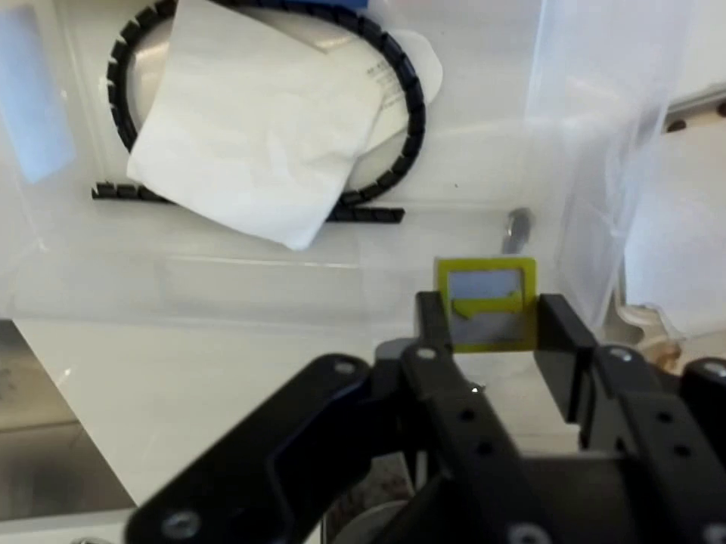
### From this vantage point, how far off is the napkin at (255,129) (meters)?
about 0.340 m

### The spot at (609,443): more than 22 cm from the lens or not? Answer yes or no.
no

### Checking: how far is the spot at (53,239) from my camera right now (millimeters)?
about 362 mm

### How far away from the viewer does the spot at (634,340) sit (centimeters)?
about 38.0 cm

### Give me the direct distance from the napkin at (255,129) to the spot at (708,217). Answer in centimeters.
about 28.8 cm

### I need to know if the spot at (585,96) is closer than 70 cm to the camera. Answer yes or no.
yes

